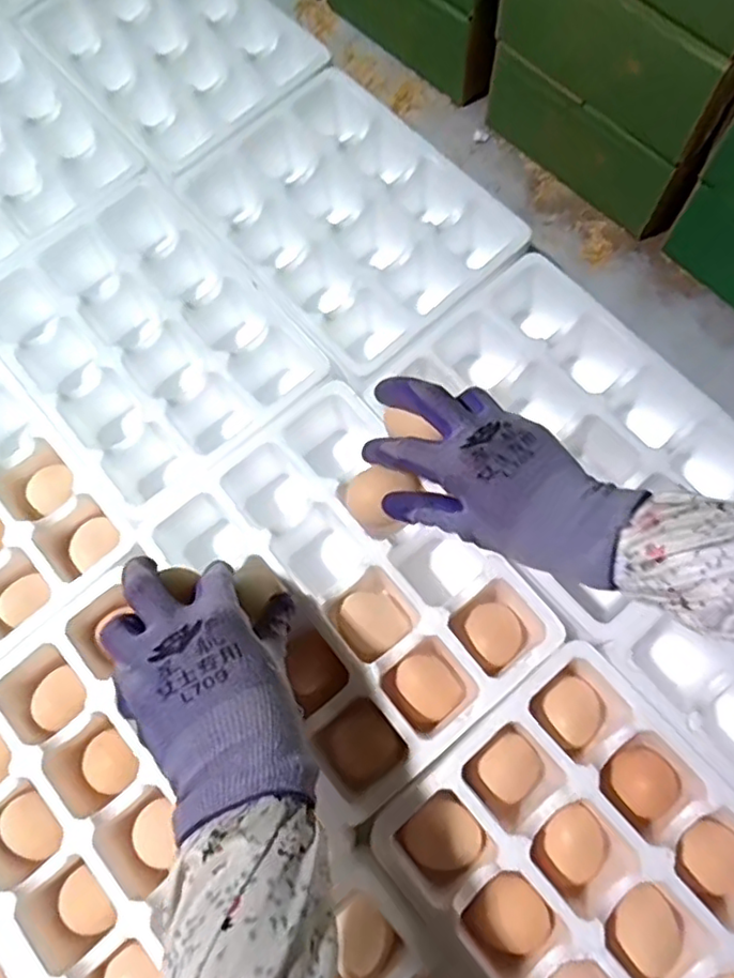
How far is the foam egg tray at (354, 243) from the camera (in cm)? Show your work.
Edges: (264, 113), (445, 310)
Real size: about 22.5 cm
Size in the image = sqrt((445 - 264)^2 + (310 - 113)^2) = 268 px
Focal length: about 660 px
Distance = focal length * real size / size in the image = 660 * 22.5 / 268 = 55.4 cm
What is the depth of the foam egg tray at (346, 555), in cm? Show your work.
Edges: (240, 457), (464, 725)
Real size: about 25.0 cm
Size in the image = sqrt((464 - 240)^2 + (725 - 457)^2) = 349 px
Distance = focal length * real size / size in the image = 660 * 25.0 / 349 = 47.3 cm
